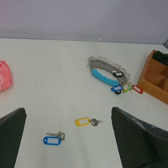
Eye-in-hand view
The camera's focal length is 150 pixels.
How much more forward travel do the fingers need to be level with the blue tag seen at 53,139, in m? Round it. about 0.08 metres
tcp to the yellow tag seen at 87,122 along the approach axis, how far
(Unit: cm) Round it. about 14 centimetres
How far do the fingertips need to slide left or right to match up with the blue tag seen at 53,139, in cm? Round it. left: 4 centimetres
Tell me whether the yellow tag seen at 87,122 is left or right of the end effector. right
